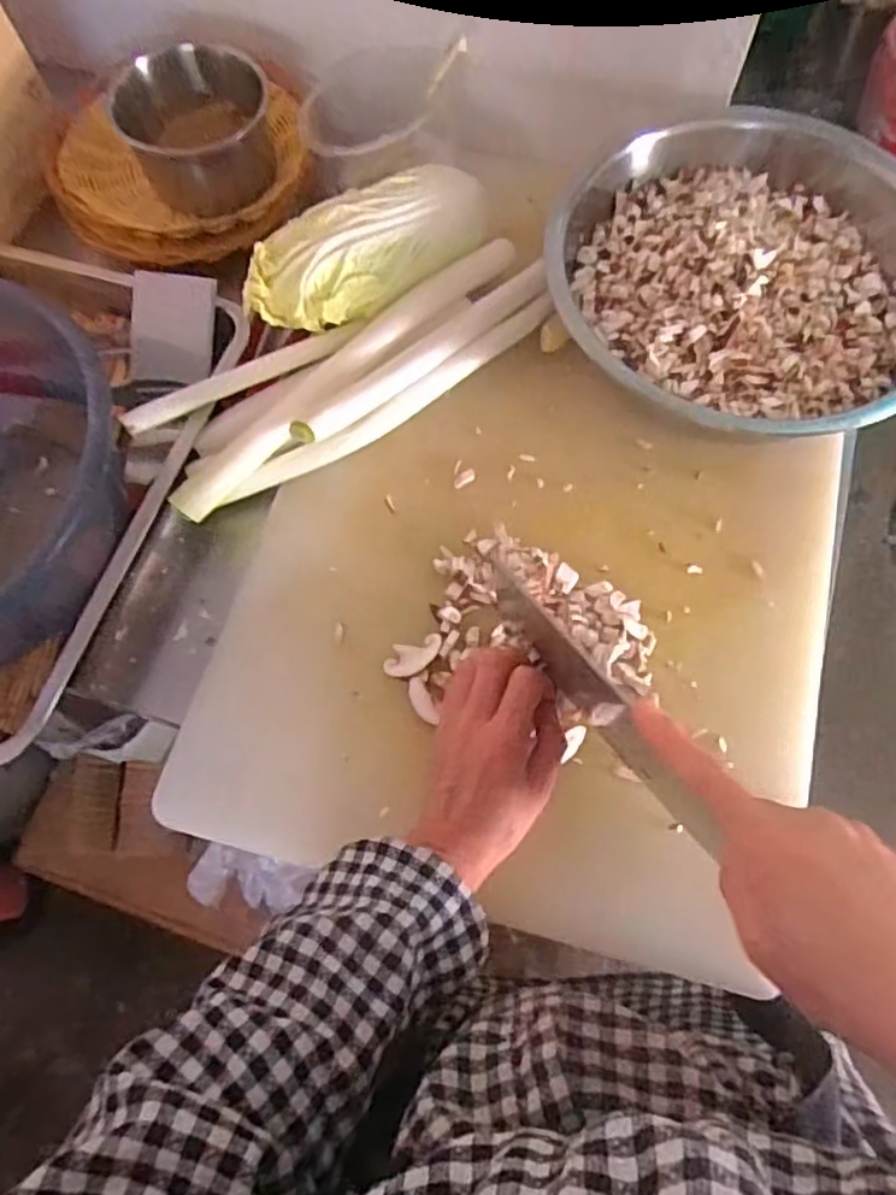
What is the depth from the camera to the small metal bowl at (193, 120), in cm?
62.1
